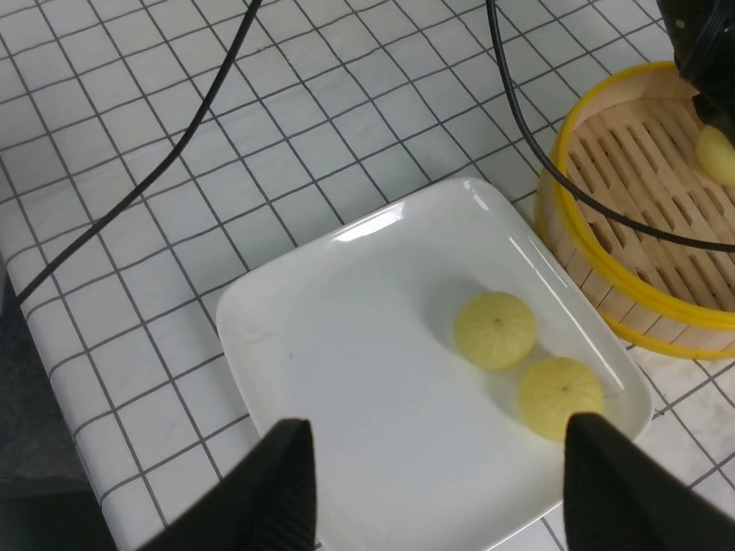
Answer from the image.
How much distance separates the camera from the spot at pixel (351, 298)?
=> Around 51.3 centimetres.
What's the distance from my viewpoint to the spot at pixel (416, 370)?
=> Around 48.4 centimetres.
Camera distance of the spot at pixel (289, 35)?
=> Around 65.6 centimetres.
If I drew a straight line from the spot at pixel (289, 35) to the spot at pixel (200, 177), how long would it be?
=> Around 17.7 centimetres.
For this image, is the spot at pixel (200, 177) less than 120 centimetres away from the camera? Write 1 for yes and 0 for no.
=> 1
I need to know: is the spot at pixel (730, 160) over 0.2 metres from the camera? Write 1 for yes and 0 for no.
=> 1
